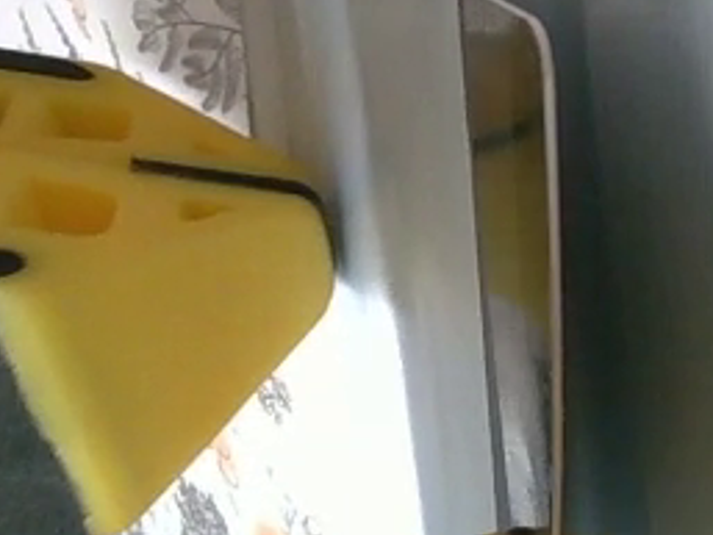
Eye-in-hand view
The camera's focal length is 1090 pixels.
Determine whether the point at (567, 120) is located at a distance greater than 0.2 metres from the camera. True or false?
False.
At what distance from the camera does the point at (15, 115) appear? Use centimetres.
13.6
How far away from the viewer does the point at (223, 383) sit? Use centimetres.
12.8
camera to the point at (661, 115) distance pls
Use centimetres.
8.5
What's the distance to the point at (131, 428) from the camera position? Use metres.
0.120
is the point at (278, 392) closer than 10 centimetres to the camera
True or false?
False.
